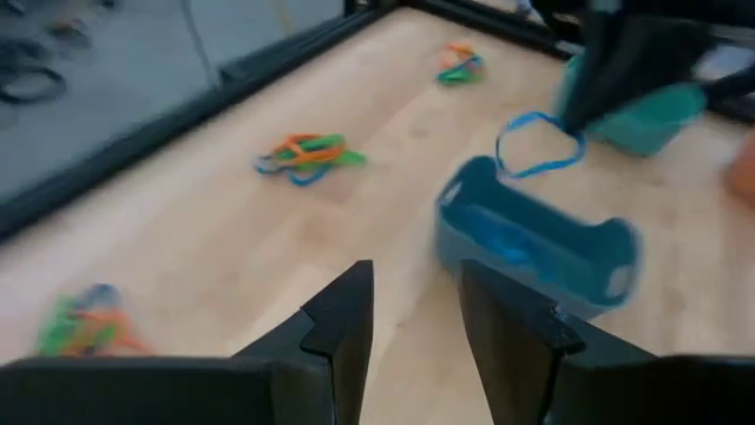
Left/right offset of the blue plastic tub at pixel (572,259) with respect to the end effector?
A: left 16.5 cm
B: right 16.5 cm
=> B
Quick one: depth of the blue plastic tub at pixel (572,259)?
A: 143.3 cm
B: 290.3 cm
C: 70.7 cm
D: 34.9 cm
=> D
